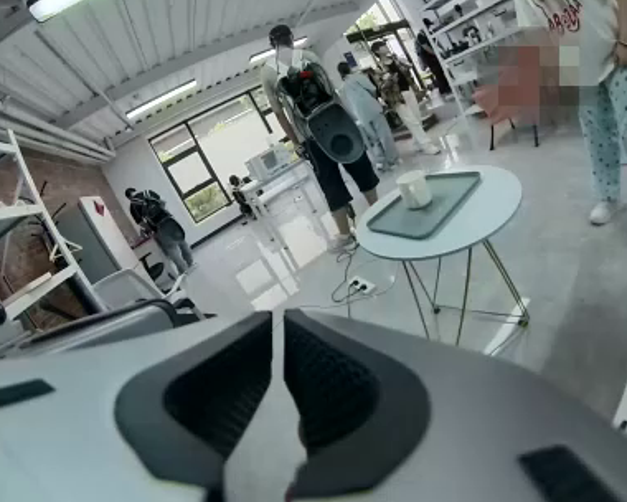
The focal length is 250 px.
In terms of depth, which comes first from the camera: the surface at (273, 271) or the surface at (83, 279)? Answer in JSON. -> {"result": "surface at (83, 279)"}
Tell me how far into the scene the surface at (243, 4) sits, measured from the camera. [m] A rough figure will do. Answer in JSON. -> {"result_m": 2.0}
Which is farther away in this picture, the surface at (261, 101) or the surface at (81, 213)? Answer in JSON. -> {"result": "surface at (261, 101)"}
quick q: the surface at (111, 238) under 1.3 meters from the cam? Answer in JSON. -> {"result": false}
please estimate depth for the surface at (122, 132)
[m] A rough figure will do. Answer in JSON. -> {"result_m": 3.4}
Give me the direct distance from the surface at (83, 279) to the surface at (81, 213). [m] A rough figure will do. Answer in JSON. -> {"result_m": 0.9}
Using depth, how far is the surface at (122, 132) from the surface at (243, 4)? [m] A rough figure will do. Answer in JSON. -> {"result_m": 3.2}
